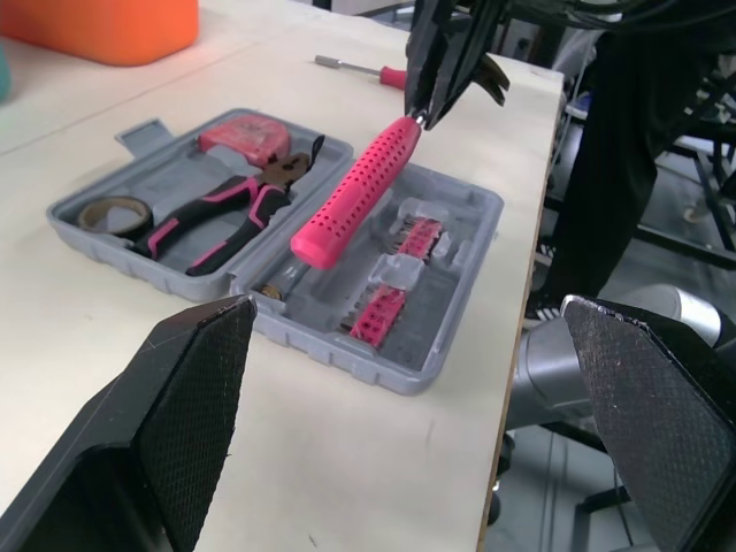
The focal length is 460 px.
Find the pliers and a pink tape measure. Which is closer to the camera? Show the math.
Pliers: at (266, 205), depth ≈ 30.2 cm
Pink tape measure: at (244, 137), depth ≈ 35.8 cm
Compare the depths: 30.2 < 35.8
Answer: pliers
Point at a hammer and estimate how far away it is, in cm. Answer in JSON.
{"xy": [358, 190], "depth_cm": 22.2}
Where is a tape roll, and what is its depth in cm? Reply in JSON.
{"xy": [110, 214], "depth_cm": 28.5}
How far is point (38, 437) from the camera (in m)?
0.19
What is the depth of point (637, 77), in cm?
88.1
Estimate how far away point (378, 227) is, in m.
0.32
